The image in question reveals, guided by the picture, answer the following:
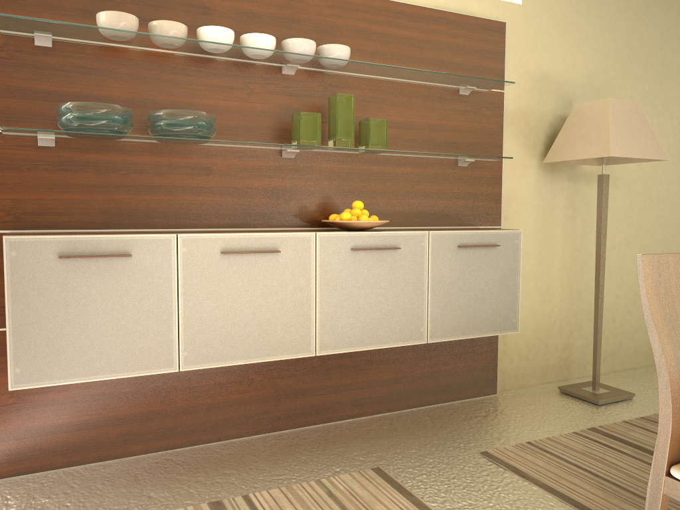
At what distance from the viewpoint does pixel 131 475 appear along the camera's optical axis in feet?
8.25

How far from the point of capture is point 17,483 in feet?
8.00

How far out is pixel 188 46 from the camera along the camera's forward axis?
253 centimetres

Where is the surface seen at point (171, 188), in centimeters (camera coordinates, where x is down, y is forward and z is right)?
(-30, 270, -77)

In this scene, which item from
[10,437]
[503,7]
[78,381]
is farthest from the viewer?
[503,7]

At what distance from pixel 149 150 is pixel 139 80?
1.01ft

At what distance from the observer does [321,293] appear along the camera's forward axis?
8.83 feet

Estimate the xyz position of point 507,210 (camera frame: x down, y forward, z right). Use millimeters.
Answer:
(-278, 3646, 1038)

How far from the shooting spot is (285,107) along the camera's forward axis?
292 centimetres

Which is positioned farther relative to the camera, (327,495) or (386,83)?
(386,83)

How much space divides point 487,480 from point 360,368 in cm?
94

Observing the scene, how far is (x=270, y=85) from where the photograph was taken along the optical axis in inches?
113

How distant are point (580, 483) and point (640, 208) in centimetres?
244

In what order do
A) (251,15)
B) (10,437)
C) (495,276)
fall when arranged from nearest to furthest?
(10,437) < (251,15) < (495,276)

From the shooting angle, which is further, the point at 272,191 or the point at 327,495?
the point at 272,191

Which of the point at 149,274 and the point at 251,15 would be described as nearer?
the point at 149,274

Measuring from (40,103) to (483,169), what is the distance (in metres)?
2.34

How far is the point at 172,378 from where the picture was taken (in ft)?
9.05

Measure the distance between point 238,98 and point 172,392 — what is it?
143 centimetres

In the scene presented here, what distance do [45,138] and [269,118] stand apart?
1003mm

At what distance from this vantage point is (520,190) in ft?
12.1

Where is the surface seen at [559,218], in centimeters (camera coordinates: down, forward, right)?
(-24, 384, 143)

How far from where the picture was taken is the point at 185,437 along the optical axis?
2805mm
